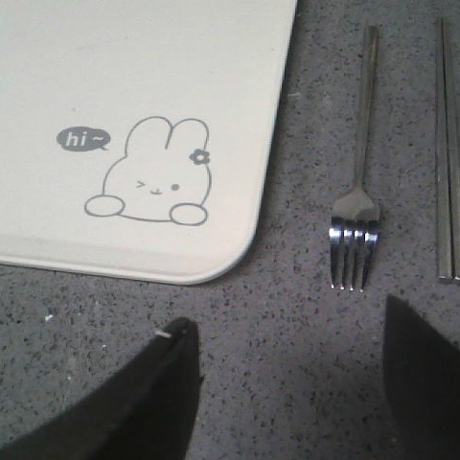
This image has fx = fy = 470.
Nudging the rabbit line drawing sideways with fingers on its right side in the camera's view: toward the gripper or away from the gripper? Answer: away from the gripper
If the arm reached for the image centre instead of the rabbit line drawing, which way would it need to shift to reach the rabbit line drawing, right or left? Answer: left
